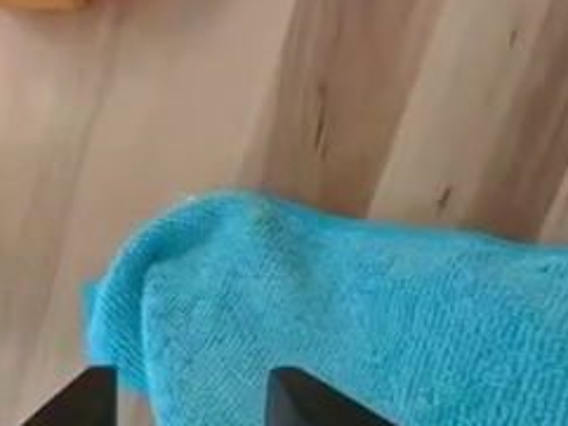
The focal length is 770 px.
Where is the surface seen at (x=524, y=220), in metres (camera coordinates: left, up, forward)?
(-0.059, -0.002, 0.207)

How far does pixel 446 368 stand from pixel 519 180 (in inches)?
2.27

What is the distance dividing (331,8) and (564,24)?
0.063m

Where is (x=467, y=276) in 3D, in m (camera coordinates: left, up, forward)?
(-0.041, -0.015, 0.184)

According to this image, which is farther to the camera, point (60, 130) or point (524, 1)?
point (60, 130)

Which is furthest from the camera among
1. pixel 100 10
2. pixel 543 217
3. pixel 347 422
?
pixel 100 10

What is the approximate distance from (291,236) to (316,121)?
1.46 inches

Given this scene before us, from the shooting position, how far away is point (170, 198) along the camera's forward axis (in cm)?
25.7

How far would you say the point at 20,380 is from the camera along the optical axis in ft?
0.940

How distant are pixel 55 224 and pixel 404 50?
140 mm

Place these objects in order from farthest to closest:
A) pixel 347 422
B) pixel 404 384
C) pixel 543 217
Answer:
pixel 543 217
pixel 404 384
pixel 347 422

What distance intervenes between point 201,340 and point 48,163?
0.115 metres

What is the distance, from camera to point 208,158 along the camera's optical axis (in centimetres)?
25.1

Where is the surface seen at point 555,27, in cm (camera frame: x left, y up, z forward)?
(-6.4, 4.5, 20.6)

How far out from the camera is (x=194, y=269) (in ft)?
0.740

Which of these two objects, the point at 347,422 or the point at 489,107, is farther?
the point at 489,107

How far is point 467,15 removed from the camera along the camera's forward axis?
0.707 ft

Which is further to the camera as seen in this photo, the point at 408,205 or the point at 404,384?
the point at 408,205

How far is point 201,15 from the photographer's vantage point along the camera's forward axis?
0.254 meters

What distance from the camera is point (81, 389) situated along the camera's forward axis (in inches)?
3.62

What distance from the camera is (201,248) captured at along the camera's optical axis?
22.9 centimetres

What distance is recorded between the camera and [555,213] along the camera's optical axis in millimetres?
204

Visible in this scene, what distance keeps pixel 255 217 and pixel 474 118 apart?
0.063 m
